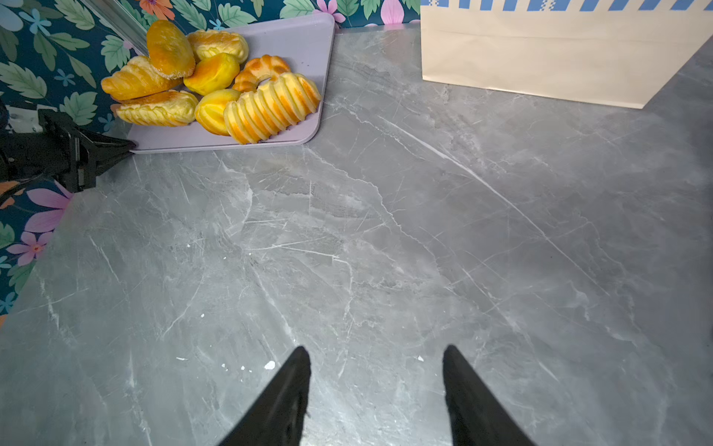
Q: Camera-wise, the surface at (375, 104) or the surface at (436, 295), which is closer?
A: The surface at (436, 295).
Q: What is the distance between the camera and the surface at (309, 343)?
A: Roughly 29.2 centimetres.
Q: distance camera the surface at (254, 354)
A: Roughly 30.3 centimetres.
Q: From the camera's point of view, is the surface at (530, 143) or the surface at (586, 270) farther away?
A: The surface at (530, 143).
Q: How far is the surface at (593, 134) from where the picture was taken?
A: Roughly 31.0 centimetres.
